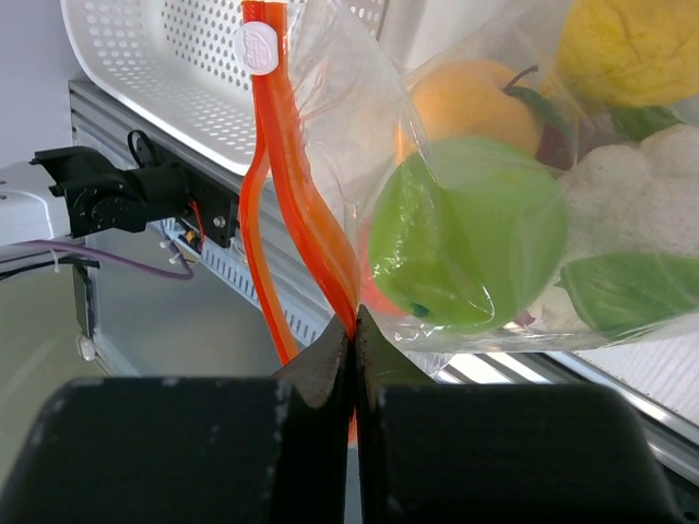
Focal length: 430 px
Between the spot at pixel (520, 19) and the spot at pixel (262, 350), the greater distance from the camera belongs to the spot at pixel (262, 350).
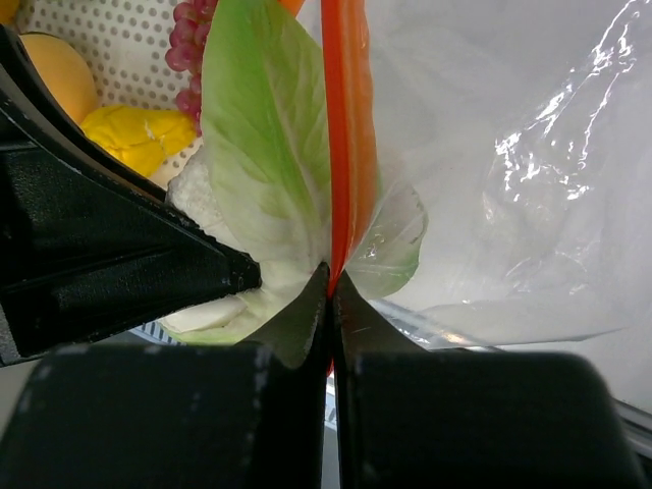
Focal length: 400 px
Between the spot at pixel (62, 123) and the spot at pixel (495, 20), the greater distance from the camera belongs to the spot at pixel (495, 20).
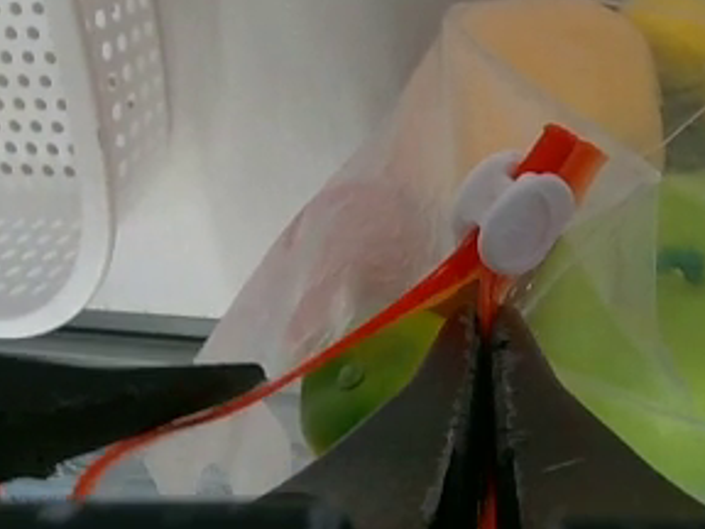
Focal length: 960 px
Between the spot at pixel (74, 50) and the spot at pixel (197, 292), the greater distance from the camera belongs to the spot at pixel (197, 292).
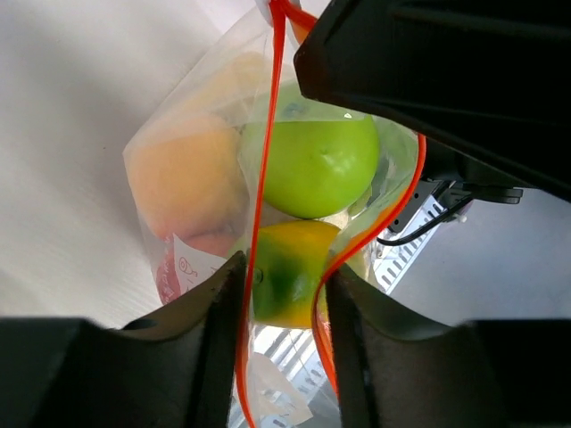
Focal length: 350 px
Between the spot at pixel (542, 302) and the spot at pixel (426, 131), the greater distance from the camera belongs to the spot at pixel (542, 302).
